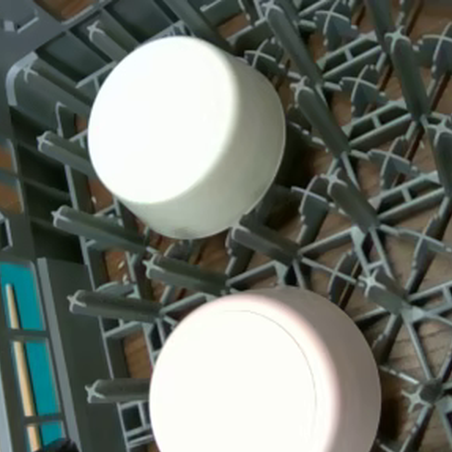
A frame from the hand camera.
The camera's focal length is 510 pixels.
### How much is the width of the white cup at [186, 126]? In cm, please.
11.1

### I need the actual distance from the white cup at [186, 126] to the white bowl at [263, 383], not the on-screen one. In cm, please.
13.8

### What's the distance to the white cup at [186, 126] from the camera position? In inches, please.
10.5

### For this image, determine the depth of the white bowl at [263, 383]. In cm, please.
22.7

